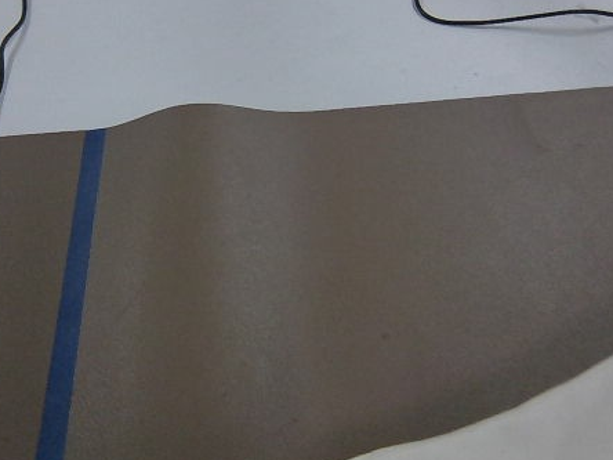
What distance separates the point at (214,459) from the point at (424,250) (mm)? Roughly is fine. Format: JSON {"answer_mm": 113}
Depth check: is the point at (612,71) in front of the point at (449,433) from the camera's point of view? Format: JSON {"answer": false}
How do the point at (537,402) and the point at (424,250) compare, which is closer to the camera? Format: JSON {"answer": "point at (537,402)"}
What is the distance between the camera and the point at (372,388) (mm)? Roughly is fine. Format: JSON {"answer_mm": 232}
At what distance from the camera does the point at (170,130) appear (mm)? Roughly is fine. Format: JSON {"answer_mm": 297}
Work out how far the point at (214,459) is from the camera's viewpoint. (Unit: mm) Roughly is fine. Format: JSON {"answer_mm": 219}
